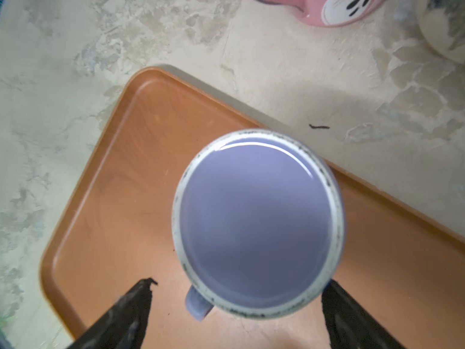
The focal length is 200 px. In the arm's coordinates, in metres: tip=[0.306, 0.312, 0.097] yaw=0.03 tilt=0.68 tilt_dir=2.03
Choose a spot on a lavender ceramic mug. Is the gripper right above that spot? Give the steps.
Lavender ceramic mug: pixel (259, 217)
Where the gripper would land: (234, 294)
Gap right in the picture ≈ 0.014 m
Gap up in the picture ≈ 0.034 m
Picture right, in the arm's axes = (cos(yaw), sin(yaw)) = (cos(0.03), sin(0.03)) = (1.000, 0.030)
Picture up, in the arm's axes = (-sin(yaw), cos(yaw)) = (-0.030, 1.000)
Move = gap right × picture right + gap up × picture up = 0.014 × (1.000, 0.030) + 0.034 × (-0.030, 1.000) = (0.013, 0.034) m
New position = tip + move = (0.306, 0.312) + (0.013, 0.034) = (0.319, 0.346) m
Distance to move = √(0.013² + 0.034²) = 0.036 m
Lined up (within 0.02 m)? 0.036 ≥ 0.02, so no
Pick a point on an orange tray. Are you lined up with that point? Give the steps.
Orange tray: pixel (448, 297)
Where the gripper would land: (234, 294)
Gap right in the picture ≈ 0.118 m
Gap up in the picture ≈ -0.017 m
Picture right, in the arm's axes = (cos(yaw), sin(yaw)) = (cos(0.03), sin(0.03)) = (1.000, 0.030)
Picture up, in the arm's axes = (-sin(yaw), cos(yaw)) = (-0.030, 1.000)
Move = gap right × picture right + gap up × picture up = 0.118 × (1.000, 0.030) + (-0.017) × (-0.030, 1.000) = (0.119, -0.013) m
New position = tip + move = (0.306, 0.312) + (0.119, -0.013) = (0.425, 0.299) m
Distance to move = √(0.119² + (-0.013)²) = 0.120 m
Lined up (within 0.02 m)? 0.120 ≥ 0.02, so no
